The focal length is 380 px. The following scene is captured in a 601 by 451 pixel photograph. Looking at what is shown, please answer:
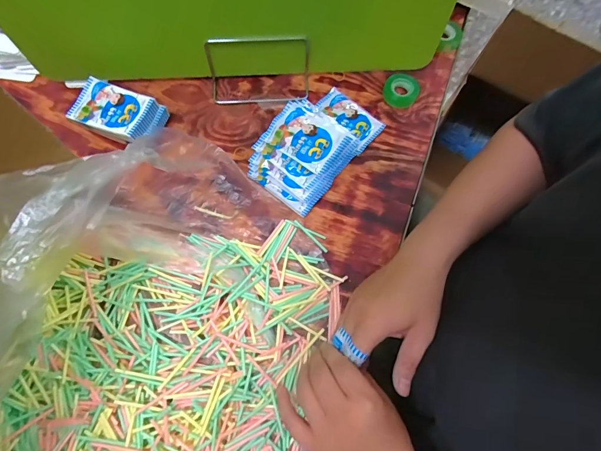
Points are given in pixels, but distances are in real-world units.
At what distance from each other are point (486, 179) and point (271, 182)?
10.55 inches

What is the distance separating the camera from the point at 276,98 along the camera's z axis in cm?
58.5

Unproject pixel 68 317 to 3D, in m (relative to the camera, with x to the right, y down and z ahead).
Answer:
(-0.282, 0.111, 0.459)

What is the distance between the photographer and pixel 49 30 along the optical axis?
0.487m

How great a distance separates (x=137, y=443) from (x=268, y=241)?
10.62 inches

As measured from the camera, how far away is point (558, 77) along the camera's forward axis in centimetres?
61.0

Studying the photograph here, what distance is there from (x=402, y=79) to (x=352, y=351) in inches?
16.79

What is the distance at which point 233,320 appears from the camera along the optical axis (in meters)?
0.460

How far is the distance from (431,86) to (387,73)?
2.89 inches

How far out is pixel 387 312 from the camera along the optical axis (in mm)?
355

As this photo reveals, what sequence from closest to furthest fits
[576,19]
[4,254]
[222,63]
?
[4,254] → [222,63] → [576,19]

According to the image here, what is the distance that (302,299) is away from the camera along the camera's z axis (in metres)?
0.477

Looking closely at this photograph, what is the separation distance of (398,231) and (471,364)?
0.192 m

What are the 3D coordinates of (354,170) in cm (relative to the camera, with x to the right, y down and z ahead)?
(7.9, -8.1, 55.3)

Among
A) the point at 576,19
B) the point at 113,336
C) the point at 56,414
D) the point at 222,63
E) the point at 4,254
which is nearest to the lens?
the point at 4,254

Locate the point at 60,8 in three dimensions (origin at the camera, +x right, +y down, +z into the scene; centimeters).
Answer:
(-29.3, -26.5, 46.1)

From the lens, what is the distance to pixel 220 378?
0.433 metres

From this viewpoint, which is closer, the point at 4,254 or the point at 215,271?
the point at 4,254

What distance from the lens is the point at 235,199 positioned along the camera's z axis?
1.653 ft

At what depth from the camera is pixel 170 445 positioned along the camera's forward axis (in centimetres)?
41.0

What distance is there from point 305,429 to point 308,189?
288mm

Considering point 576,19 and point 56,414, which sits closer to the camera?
point 56,414
